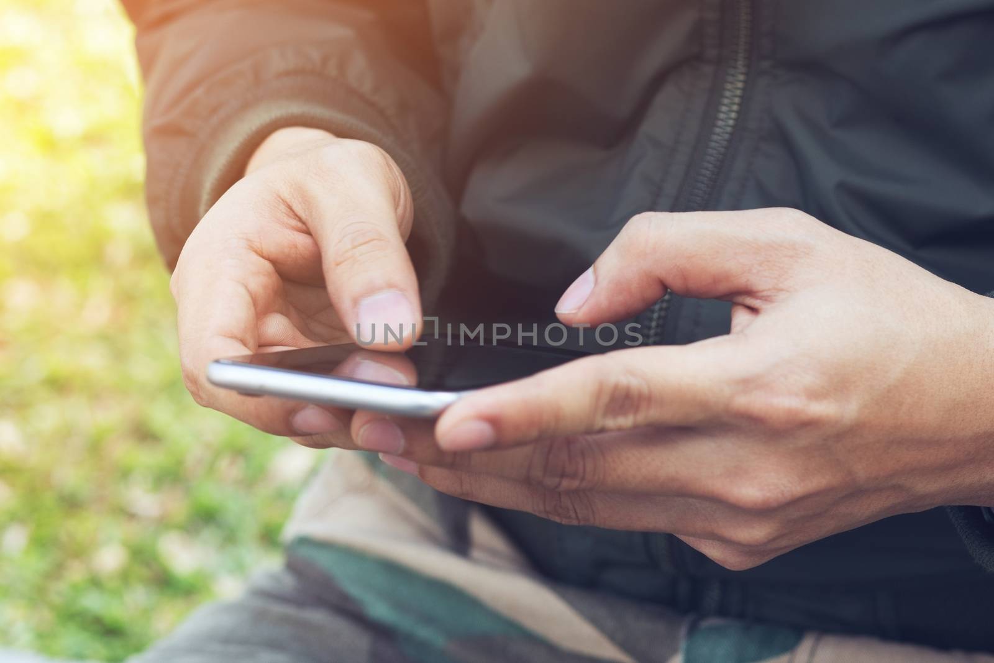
What's the z-distance of the smartphone from the camera?
a) 54.4 centimeters b) 17.3 centimeters c) 30.6 centimeters
c
